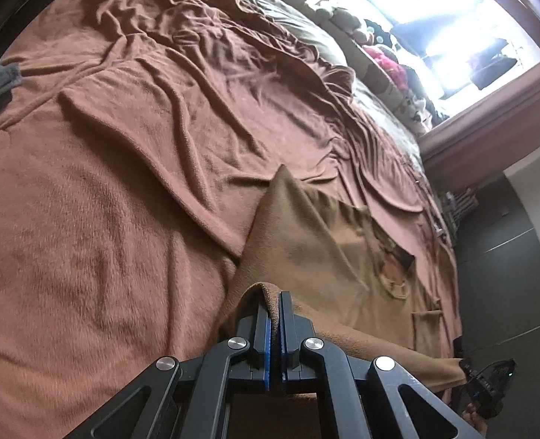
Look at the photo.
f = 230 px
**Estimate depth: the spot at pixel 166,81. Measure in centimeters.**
23.2

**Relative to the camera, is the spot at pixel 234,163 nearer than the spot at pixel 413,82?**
Yep.

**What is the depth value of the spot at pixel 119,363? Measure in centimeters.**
9.8

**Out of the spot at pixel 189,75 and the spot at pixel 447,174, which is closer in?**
spot at pixel 189,75

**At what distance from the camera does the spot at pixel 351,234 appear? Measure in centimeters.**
31.3

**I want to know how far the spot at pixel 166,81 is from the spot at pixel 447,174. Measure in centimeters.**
179.8

